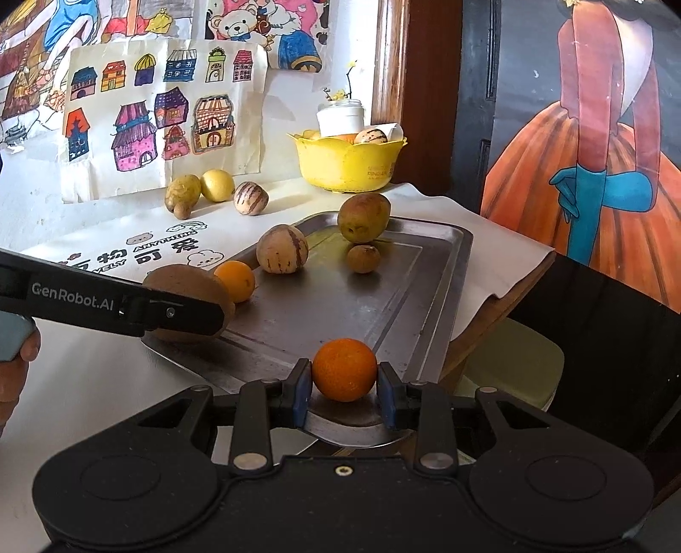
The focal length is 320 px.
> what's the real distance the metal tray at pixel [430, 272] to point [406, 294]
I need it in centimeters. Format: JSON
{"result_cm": 4.5}
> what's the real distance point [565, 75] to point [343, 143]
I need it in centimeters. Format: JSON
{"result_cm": 52.7}
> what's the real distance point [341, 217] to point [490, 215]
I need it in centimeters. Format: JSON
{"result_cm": 54.2}
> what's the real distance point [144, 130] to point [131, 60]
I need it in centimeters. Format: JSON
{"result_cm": 12.5}
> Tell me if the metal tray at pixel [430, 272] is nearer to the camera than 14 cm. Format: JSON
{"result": false}
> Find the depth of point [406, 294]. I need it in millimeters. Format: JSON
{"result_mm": 253}
